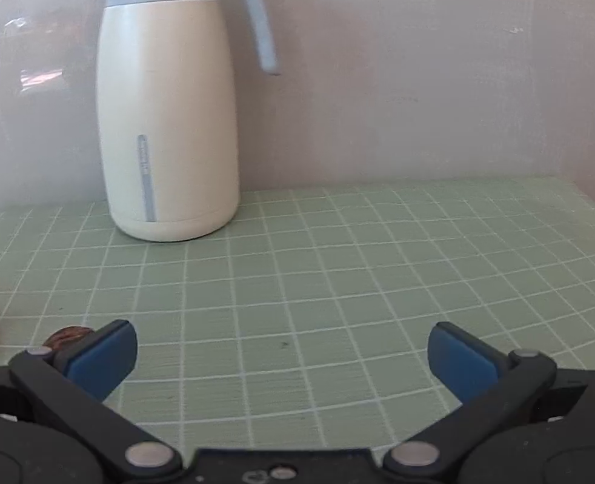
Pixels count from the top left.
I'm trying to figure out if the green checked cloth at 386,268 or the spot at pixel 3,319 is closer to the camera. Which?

The spot at pixel 3,319.

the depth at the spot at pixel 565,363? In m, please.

0.26 metres.

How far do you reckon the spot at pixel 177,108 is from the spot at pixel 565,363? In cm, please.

35 centimetres.

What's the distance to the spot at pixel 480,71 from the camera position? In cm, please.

50 centimetres.

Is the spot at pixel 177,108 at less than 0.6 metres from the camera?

Yes.

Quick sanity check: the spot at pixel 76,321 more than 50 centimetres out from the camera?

No.

